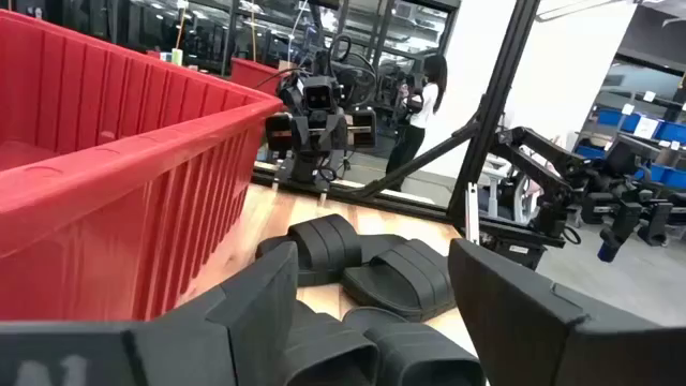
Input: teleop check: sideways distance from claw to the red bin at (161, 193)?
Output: It's 0.124 m left.
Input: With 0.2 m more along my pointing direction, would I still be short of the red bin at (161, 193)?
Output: no
